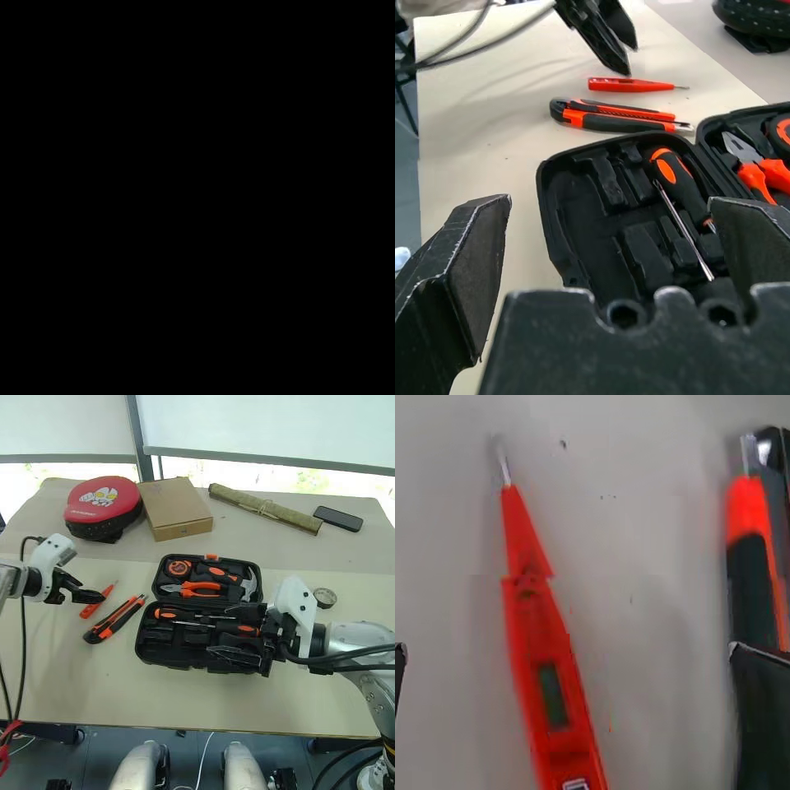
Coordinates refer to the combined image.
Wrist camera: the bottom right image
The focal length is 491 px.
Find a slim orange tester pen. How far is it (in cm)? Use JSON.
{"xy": [546, 677], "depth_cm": 13.0}
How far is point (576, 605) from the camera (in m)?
0.142
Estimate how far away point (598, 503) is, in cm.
14.8
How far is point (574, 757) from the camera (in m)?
0.127
